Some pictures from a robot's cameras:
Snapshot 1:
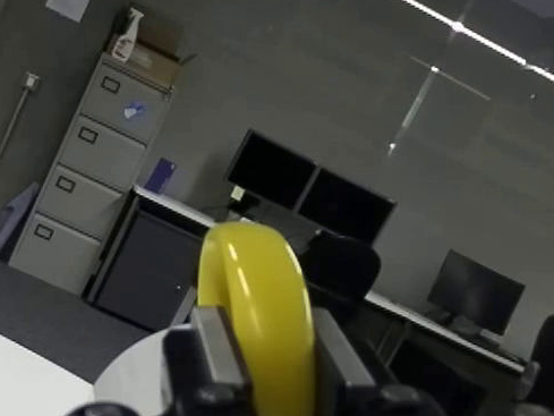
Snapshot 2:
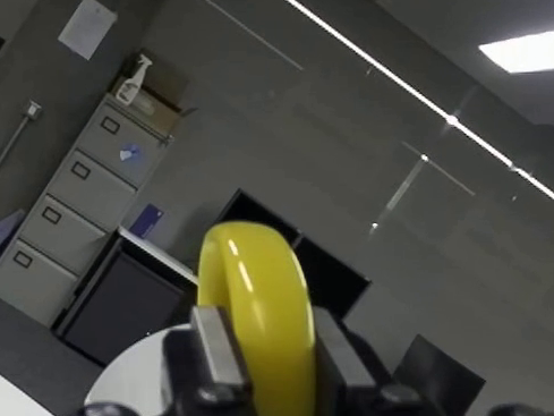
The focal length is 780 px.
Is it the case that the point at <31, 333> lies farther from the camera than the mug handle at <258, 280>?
Yes
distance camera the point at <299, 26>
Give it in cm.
That's 493 cm.
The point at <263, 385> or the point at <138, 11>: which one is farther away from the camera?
It would be the point at <138, 11>.
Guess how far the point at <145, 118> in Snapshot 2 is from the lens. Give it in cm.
Close to 434 cm.
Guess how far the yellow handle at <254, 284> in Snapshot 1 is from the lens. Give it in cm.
16 cm.
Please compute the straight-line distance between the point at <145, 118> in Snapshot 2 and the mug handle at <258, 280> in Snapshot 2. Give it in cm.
Close to 428 cm.
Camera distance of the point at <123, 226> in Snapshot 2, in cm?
453 cm from the camera.
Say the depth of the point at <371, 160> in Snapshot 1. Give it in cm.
About 510 cm.
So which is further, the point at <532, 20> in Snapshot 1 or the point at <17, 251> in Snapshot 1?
The point at <532, 20> in Snapshot 1, by depth.
